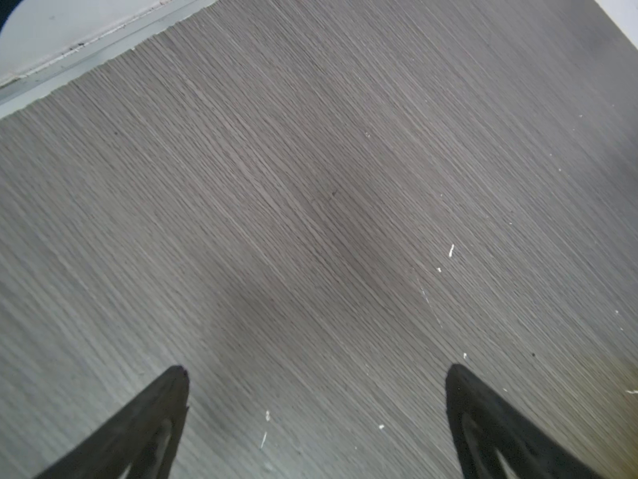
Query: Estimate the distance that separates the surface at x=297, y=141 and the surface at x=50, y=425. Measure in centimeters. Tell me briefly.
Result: Approximately 19.2 cm.
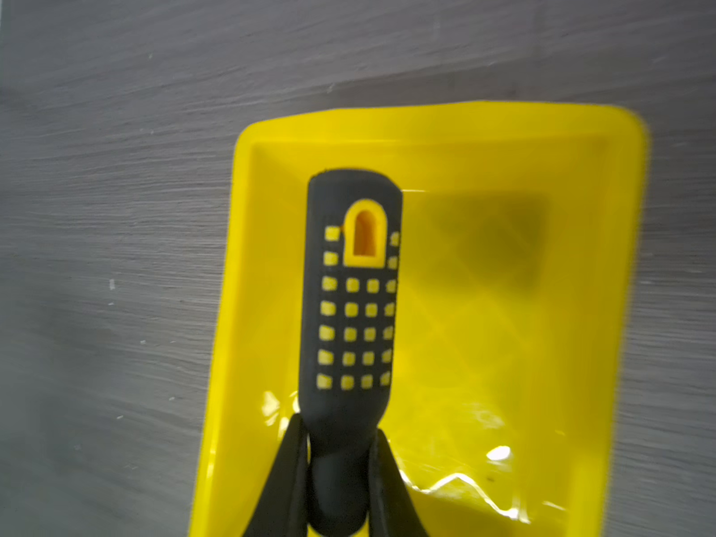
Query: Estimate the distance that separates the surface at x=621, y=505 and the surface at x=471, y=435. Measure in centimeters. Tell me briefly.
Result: Approximately 7.8 cm.
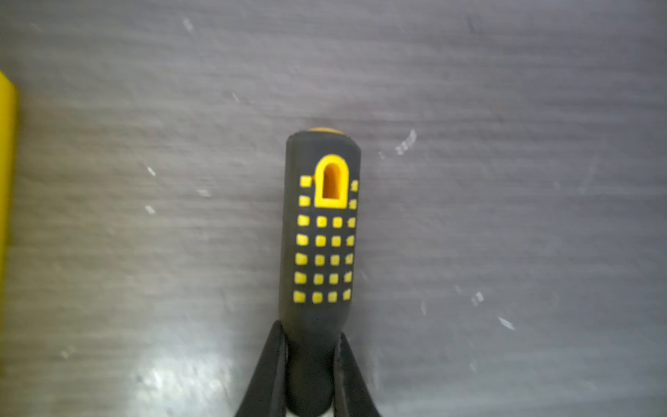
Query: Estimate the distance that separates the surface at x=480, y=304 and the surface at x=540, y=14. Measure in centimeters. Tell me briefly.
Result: Approximately 12.3 cm.
